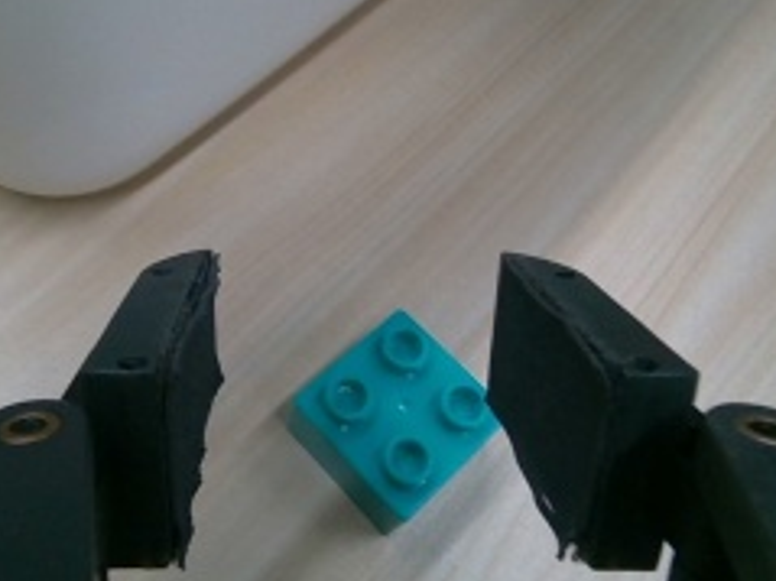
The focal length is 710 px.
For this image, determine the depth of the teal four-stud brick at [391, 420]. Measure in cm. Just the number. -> 13.9
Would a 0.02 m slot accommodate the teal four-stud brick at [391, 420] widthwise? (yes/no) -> no
